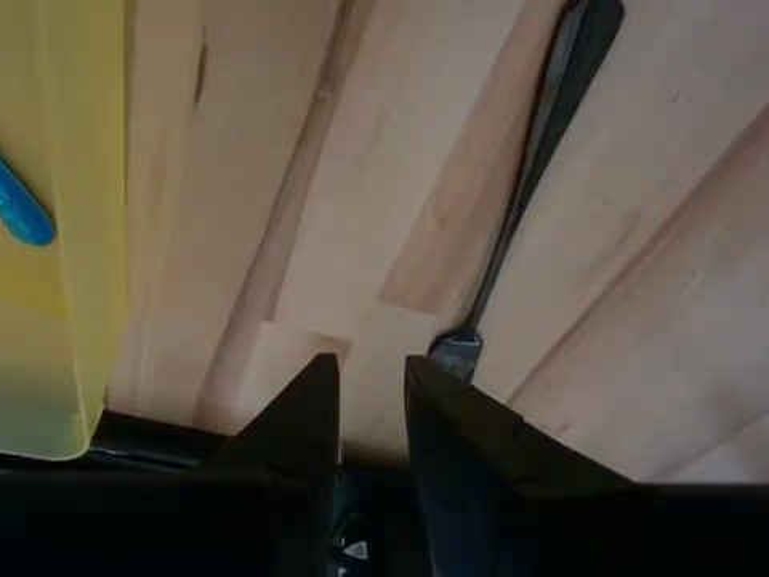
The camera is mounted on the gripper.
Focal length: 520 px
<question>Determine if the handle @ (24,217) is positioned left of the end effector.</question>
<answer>Yes.</answer>
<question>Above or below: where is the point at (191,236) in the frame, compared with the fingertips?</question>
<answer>Above.</answer>
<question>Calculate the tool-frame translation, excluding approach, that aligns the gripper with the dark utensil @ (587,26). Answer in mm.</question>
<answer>67 mm to the right and 79 mm up.</answer>
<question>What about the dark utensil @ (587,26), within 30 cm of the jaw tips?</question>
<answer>Yes.</answer>
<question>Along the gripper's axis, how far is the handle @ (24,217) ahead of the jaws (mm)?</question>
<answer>Roughly 105 mm.</answer>
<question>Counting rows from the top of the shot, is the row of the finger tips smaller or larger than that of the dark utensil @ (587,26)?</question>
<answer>Larger.</answer>
